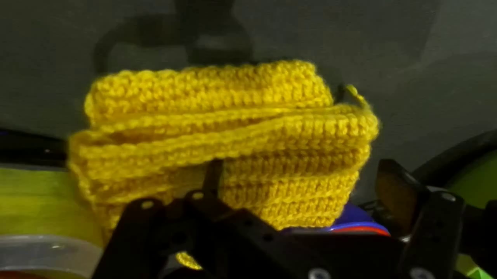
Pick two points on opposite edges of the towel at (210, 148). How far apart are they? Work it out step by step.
Real size ≈ 16.3 cm
Opposite edges: (68, 156), (374, 139)
Apparent size = √((374 - 68)² + (156 - 139)²) = 306 px
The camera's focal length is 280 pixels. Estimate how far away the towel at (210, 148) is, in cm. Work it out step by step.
Distance from the camera = focal length · real size / apparent size = 280 · 16.3 / 306 = 14.9 cm
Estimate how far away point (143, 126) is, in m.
0.132
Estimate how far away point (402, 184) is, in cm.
13.4
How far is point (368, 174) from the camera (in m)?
0.267
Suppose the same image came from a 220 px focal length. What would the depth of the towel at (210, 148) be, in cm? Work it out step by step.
Distance from the camera = focal length · real size / apparent size = 220 · 16.3 / 306 = 11.7 cm
